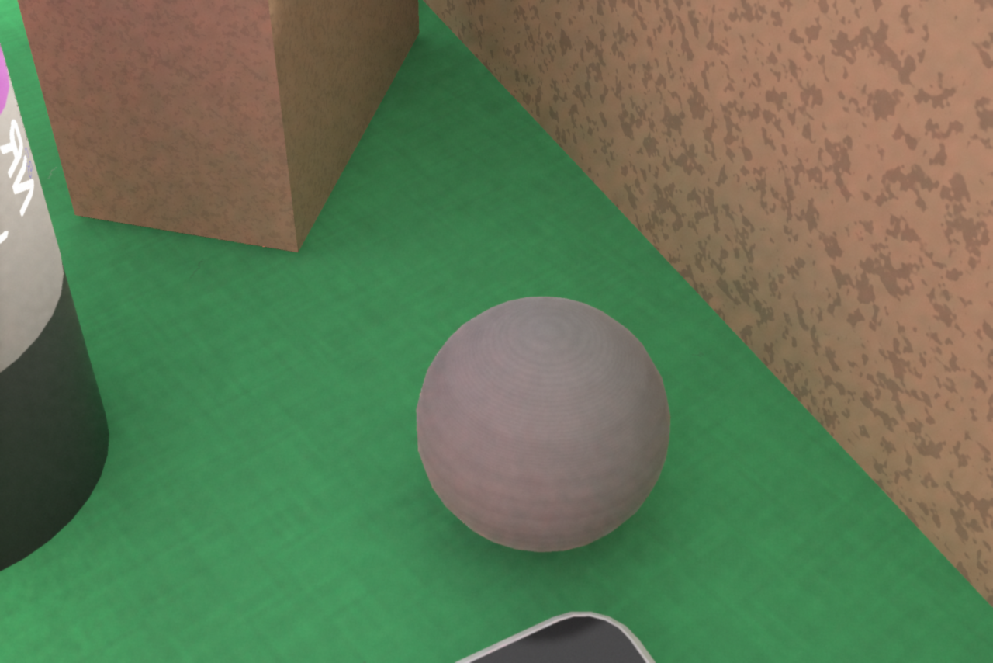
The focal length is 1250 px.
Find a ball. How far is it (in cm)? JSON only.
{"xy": [543, 424], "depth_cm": 19.1}
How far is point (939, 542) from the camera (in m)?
0.220
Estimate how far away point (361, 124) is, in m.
0.308
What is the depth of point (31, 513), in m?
0.212
